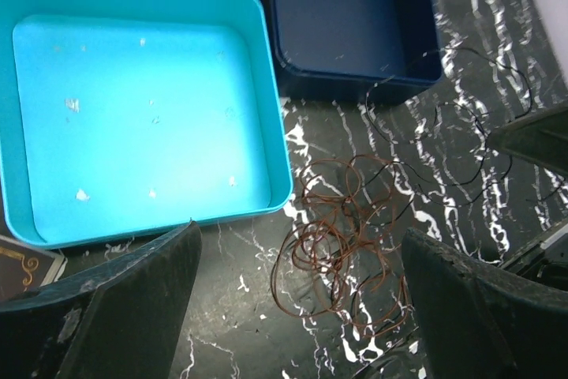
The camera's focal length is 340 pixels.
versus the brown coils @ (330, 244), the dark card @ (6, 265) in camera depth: closer
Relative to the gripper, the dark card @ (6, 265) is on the left.
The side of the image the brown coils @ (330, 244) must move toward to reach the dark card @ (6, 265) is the left.
